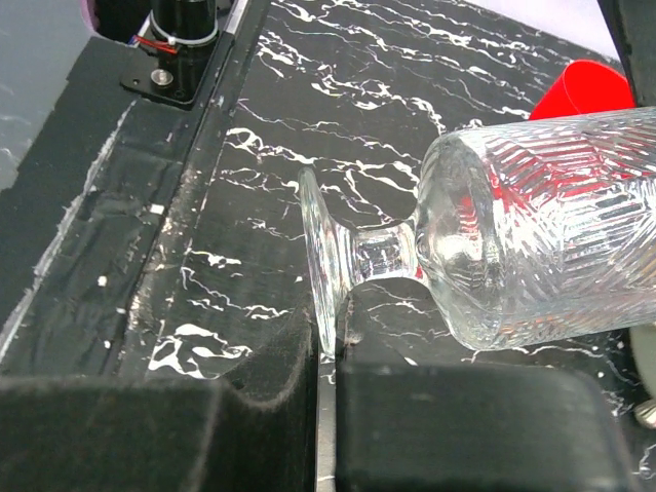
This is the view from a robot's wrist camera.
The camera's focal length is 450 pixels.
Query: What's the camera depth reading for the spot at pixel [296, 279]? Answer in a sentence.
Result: The spot at pixel [296, 279] is at a depth of 39 centimetres.
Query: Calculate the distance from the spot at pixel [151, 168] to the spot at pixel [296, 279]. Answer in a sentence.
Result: Measured in 3D, the distance from the spot at pixel [151, 168] to the spot at pixel [296, 279] is 17 centimetres.
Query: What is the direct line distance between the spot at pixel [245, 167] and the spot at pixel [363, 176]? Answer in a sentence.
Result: Taking depth into account, the spot at pixel [245, 167] and the spot at pixel [363, 176] are 12 centimetres apart.
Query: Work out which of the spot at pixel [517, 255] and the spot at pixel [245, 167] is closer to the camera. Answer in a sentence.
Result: When the spot at pixel [517, 255] and the spot at pixel [245, 167] are compared by distance to the camera, the closer is the spot at pixel [517, 255].
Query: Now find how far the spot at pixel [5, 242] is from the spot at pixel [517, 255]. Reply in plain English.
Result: Straight-line distance, the spot at pixel [517, 255] to the spot at pixel [5, 242]: 38 centimetres.
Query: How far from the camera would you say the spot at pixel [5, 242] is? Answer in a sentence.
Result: From the viewpoint of this photo, the spot at pixel [5, 242] is 35 centimetres away.
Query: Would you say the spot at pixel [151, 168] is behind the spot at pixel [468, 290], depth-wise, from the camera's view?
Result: yep
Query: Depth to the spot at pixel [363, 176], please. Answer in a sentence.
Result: The spot at pixel [363, 176] has a depth from the camera of 46 centimetres.
